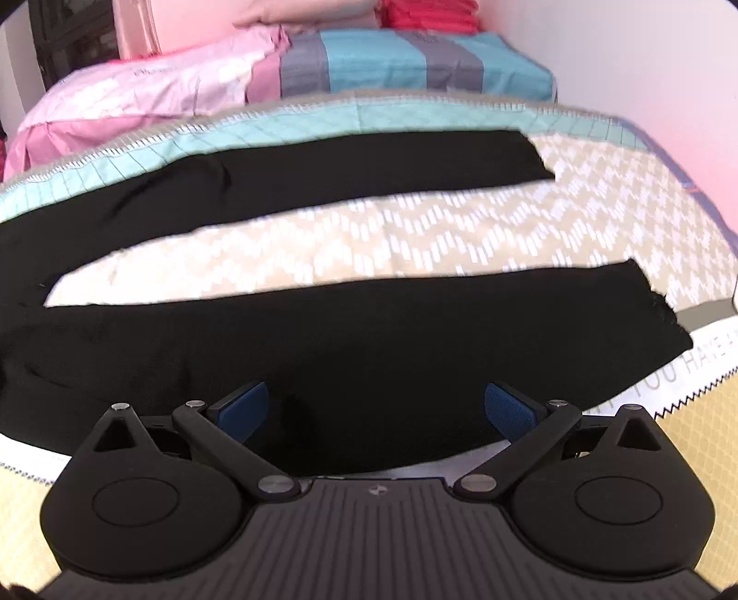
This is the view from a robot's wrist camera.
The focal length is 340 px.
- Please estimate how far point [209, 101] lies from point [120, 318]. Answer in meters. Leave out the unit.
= 0.851
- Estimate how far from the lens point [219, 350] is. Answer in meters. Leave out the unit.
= 0.178
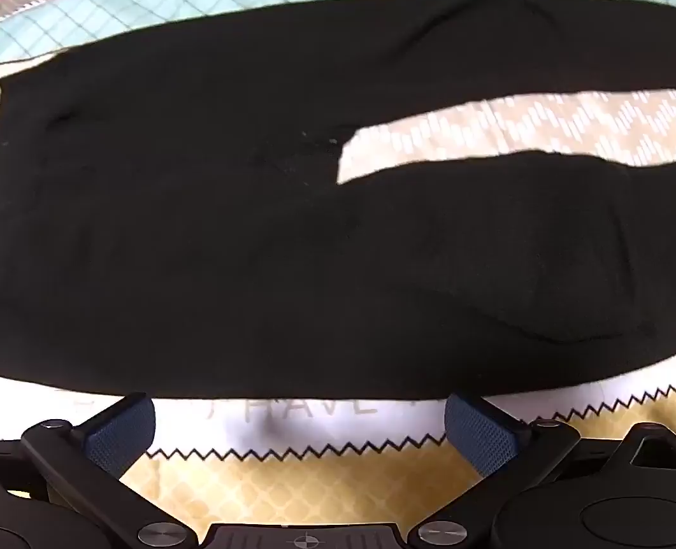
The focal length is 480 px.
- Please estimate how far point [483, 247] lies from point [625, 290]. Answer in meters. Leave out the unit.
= 0.086
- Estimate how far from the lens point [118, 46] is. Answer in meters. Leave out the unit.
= 0.343
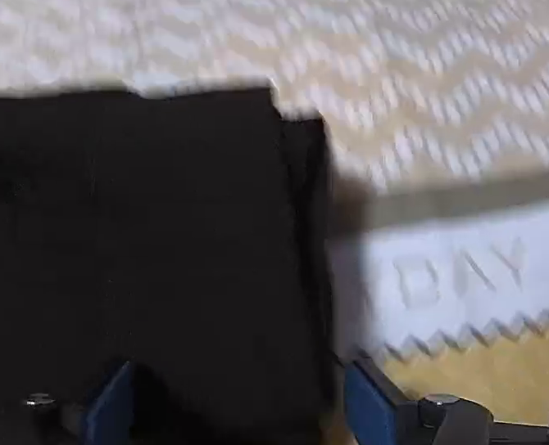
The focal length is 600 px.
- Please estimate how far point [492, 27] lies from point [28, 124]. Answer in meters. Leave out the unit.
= 0.250
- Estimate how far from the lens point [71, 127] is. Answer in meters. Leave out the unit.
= 0.250
